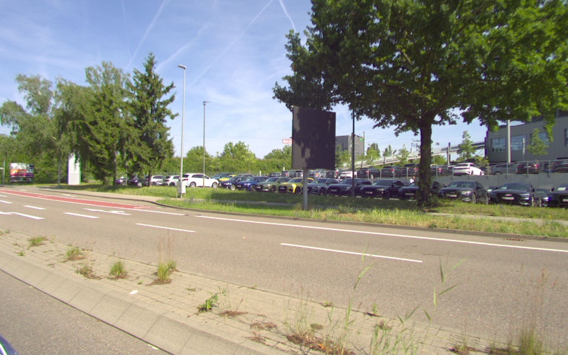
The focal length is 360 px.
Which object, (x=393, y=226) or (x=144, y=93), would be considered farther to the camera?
(x=144, y=93)

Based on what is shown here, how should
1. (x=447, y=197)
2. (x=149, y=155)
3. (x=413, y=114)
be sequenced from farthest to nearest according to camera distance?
(x=149, y=155) → (x=447, y=197) → (x=413, y=114)

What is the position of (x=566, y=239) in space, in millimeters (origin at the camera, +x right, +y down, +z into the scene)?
(7616, 1615, 9761)

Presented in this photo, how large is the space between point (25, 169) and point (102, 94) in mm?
41529

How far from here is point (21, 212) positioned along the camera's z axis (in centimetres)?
1608

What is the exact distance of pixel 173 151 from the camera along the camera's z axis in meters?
38.6

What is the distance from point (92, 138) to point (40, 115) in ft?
94.6

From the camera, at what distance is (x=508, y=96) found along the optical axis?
607 inches

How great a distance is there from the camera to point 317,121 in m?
16.3

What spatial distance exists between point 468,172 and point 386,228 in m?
25.6

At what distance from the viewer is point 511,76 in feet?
43.3

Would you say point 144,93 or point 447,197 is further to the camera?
point 144,93

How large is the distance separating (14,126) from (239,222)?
202 ft

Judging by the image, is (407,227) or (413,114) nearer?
(407,227)

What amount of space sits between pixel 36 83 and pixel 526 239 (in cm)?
6836

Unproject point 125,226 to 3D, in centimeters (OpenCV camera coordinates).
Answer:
(-500, 151, 1131)

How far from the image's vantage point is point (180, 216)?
15617 mm

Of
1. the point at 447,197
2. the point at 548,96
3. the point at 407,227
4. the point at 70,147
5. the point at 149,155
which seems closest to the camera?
the point at 407,227

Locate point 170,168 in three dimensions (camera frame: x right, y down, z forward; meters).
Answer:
(-25.38, -2.03, 79.67)

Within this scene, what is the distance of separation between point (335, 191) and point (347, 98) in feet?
28.3

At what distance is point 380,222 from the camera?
1280cm

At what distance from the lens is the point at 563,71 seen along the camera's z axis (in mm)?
12049

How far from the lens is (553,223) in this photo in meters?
11.4
